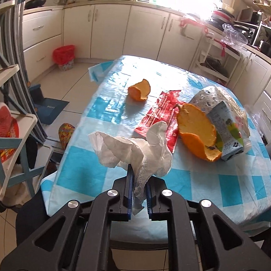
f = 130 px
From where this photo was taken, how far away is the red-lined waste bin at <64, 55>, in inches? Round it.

38 in

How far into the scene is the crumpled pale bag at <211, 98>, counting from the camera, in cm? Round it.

19 cm

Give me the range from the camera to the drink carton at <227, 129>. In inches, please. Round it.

7 in

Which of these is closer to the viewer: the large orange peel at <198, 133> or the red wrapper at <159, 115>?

the large orange peel

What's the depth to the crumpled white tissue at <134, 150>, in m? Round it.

0.12 m

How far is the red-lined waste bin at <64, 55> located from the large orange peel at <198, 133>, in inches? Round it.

54 in

